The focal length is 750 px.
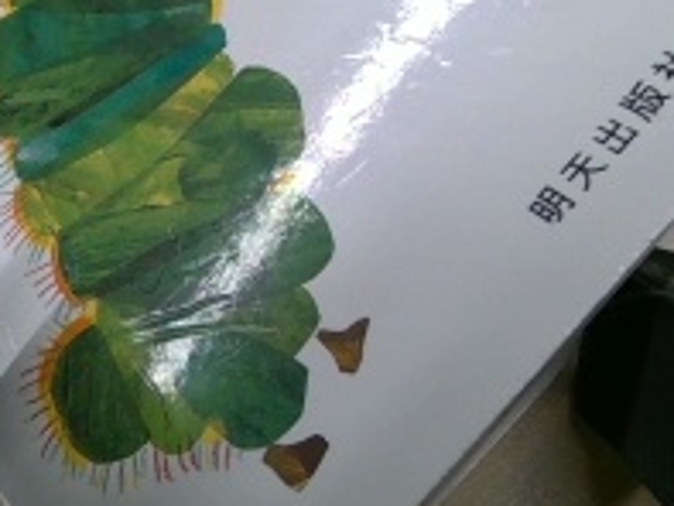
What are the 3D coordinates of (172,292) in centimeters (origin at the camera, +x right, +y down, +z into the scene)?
(-2.0, 0.5, 8.8)

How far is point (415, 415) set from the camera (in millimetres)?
79

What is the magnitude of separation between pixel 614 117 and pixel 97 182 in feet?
0.211

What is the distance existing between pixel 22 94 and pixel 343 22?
53 millimetres

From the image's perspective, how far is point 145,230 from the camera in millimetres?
91

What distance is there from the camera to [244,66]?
3.76 inches

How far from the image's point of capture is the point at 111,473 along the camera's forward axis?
3.20 inches

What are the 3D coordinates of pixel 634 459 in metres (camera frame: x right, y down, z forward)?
(0.032, 0.023, 0.088)

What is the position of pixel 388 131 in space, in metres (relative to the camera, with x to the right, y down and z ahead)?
(0.006, -0.014, 0.089)

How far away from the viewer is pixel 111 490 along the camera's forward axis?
0.265 ft

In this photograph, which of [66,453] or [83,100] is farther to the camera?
[83,100]

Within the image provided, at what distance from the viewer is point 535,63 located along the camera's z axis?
0.088 metres

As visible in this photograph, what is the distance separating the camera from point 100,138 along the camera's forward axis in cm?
11.0

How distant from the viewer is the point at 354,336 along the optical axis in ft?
0.270

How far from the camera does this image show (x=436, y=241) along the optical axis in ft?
0.276

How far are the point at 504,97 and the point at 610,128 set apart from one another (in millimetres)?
12

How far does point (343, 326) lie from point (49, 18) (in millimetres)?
73

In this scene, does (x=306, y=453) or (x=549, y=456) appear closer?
(x=306, y=453)

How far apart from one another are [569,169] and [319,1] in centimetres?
3.8

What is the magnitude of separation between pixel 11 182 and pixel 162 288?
0.126 ft
